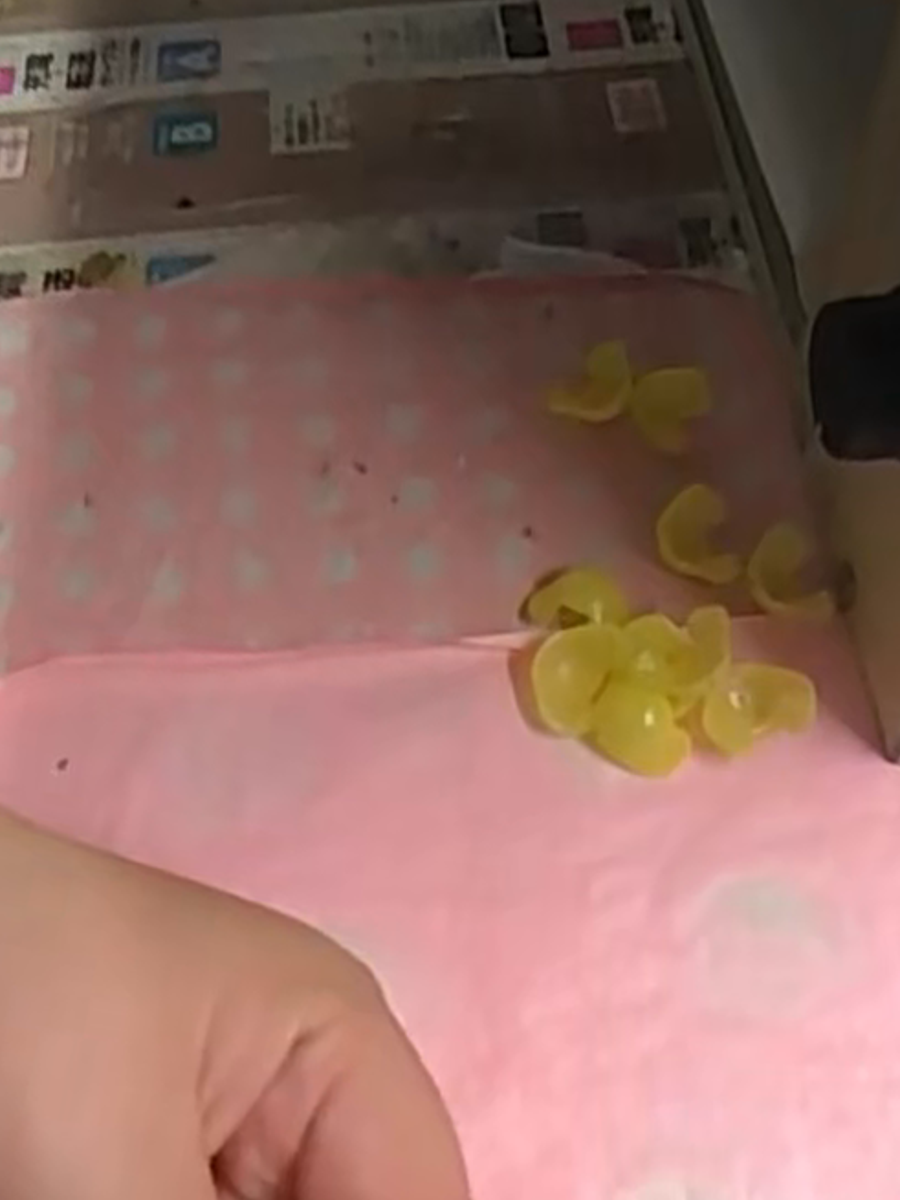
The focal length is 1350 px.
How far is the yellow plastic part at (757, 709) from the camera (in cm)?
28.4
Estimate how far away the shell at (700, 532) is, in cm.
30.9
